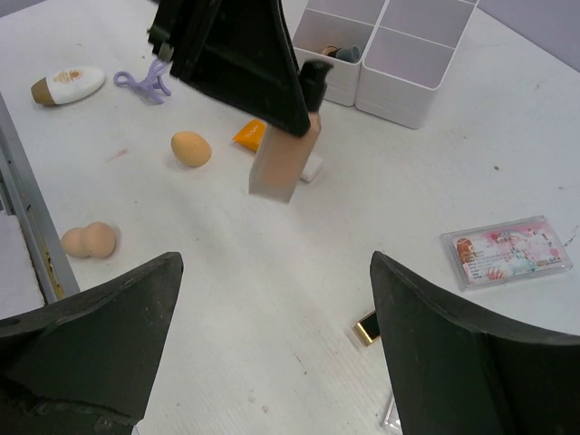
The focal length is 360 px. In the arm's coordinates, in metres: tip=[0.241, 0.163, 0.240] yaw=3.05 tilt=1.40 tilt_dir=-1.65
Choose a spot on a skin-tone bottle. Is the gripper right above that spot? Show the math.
Skin-tone bottle: at (283, 154)
Spot straight below the gripper: (289, 353)
Offset right in the image ≈ -0.001 m
Offset up in the image ≈ 0.094 m
Image right, in the arm's axes = (cos(yaw), sin(yaw)) = (cos(3.05), sin(3.05)) = (-0.996, 0.091)
Image up, in the arm's axes = (-sin(yaw), cos(yaw)) = (-0.091, -0.996)
Move = offset right · image right + offset up · image up = -0.001 · (-0.996, 0.091) + 0.094 · (-0.091, -0.996) = (-0.008, -0.094) m
Goal = tip + move = (0.241, 0.163) + (-0.008, -0.094) = (0.233, 0.069) m
Distance to move = √((-0.008)² + (-0.094)²) = 0.094 m
Lined up (within 0.02 m)? 0.094 ≥ 0.02, so no
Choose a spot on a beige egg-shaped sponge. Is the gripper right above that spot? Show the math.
Beige egg-shaped sponge: at (192, 149)
Spot straight below the gripper: (289, 353)
Offset right in the image ≈ -0.118 m
Offset up in the image ≈ 0.224 m
Image right, in the arm's axes = (cos(yaw), sin(yaw)) = (cos(3.05), sin(3.05)) = (-0.996, 0.091)
Image up, in the arm's axes = (-sin(yaw), cos(yaw)) = (-0.091, -0.996)
Move = offset right · image right + offset up · image up = -0.118 · (-0.996, 0.091) + 0.224 · (-0.091, -0.996) = (0.097, -0.234) m
Goal = tip + move = (0.241, 0.163) + (0.097, -0.234) = (0.338, -0.071) m
Distance to move = √(0.097² + (-0.234)²) = 0.253 m
Lined up (within 0.02 m)? 0.253 ≥ 0.02, so no
